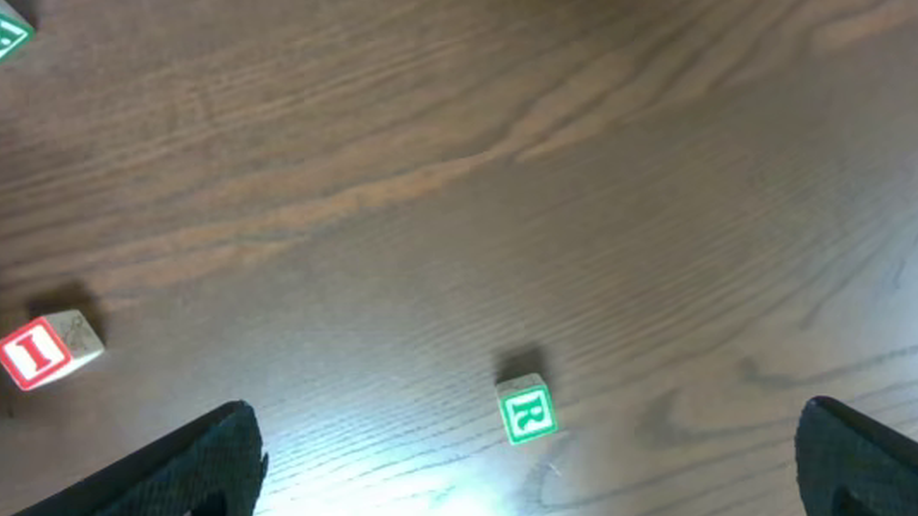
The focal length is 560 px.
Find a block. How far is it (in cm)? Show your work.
Position in the image: (55, 344)
Edges: (33, 323), (64, 376)
Span in the image = sqrt((64 - 33)**2 + (376 - 323)**2) = 61 px
Actual span ~ 3.3 cm
Depth = focal length * actual span / span in the image = 560 * 3.3 / 61 = 30.3 cm
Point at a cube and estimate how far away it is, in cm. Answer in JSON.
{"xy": [2, 31], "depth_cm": 30.9}
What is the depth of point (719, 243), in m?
0.38
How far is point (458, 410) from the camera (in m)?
0.36
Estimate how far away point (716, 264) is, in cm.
38.3
